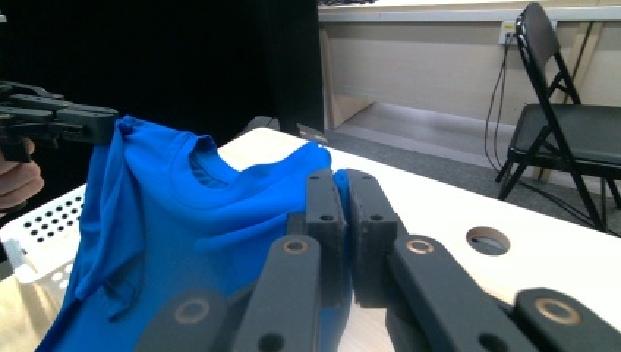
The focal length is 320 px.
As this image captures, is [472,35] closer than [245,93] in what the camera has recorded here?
Yes

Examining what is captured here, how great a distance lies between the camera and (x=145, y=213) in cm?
22.0

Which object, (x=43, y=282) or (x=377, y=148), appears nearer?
(x=43, y=282)

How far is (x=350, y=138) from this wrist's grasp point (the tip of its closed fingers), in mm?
1942

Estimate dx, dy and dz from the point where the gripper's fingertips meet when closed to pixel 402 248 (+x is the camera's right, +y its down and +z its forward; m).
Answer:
(0.011, 0.009, -0.044)

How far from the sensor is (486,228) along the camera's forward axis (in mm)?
413

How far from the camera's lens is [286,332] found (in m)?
0.047

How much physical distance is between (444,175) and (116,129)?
5.128 feet

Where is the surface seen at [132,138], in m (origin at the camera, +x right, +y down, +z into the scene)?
(-0.128, -0.027, 0.229)

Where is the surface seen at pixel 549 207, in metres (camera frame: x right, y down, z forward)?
(0.968, 0.130, 1.273)

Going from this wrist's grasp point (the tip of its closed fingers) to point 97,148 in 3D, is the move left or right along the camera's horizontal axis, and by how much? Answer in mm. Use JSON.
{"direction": "left", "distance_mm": 174}

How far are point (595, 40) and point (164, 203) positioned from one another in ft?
4.753

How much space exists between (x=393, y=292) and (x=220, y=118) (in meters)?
1.476

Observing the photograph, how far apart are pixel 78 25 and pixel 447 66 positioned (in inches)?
54.66

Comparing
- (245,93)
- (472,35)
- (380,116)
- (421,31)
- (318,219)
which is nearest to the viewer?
(318,219)

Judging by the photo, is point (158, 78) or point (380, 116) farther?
point (380, 116)

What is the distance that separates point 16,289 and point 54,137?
13.89 inches

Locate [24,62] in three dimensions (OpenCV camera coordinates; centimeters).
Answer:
(-78.9, -31.2, 87.4)

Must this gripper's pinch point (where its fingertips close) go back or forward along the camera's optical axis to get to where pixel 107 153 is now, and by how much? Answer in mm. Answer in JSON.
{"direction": "forward", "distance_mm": 133}

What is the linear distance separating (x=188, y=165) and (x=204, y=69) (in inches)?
49.07

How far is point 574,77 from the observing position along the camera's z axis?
1155 mm

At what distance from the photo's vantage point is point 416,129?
191.0cm

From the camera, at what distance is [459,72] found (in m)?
1.387

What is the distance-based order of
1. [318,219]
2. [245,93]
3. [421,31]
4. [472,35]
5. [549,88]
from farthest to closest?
[245,93]
[421,31]
[472,35]
[549,88]
[318,219]

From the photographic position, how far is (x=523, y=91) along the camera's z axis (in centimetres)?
124.7

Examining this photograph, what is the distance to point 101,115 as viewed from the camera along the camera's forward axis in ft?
0.802

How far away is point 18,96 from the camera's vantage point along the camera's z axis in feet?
0.839
